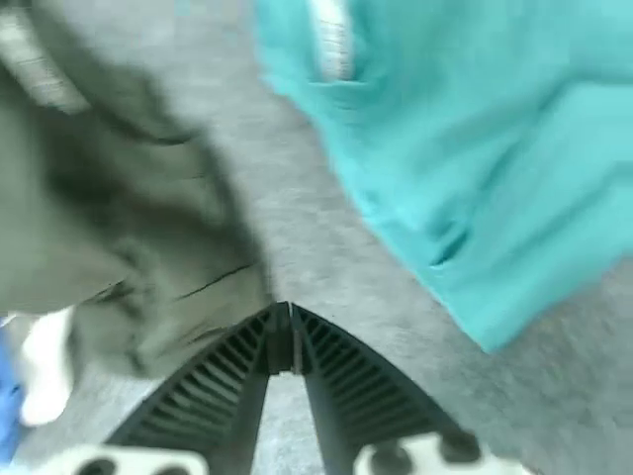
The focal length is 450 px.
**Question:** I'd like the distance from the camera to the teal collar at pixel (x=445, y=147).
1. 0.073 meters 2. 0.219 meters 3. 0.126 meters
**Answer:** 2

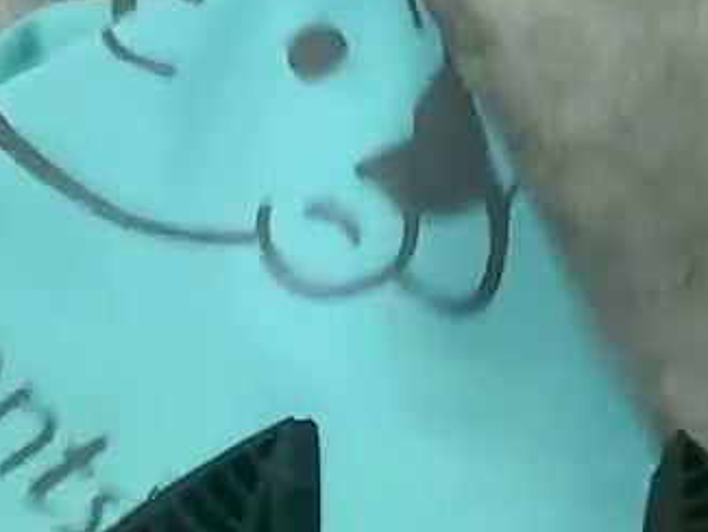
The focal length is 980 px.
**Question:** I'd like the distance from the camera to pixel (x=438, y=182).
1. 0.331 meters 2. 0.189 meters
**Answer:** 2

